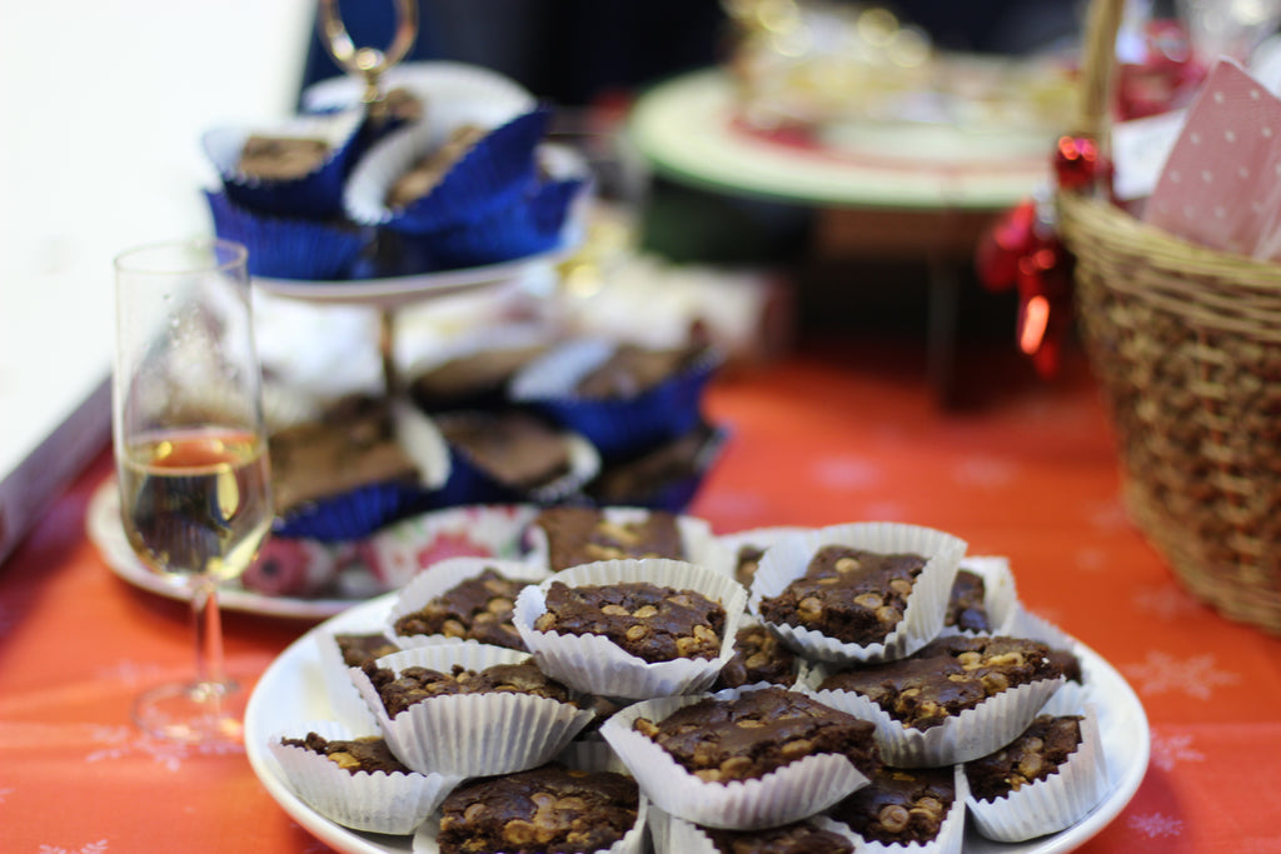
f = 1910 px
Question: Is the blue foil cupcake liner at (614, 414) further away from the camera than the white paper cupcake liner at (734, 795)?
A. Yes
B. No
Answer: A

Question: Is the chocolate brownie at (758, 734) at less than 30 cm from the camera?
A. No
B. Yes
Answer: A

Question: Depth ordering question: the champagne flute in front of the white plate at (415, 283) relative to the camera?
A. Yes
B. No
Answer: A

Question: Pixel (915, 330) vs pixel (468, 201), which is nearer the lens?
A. pixel (915, 330)
B. pixel (468, 201)
Answer: B

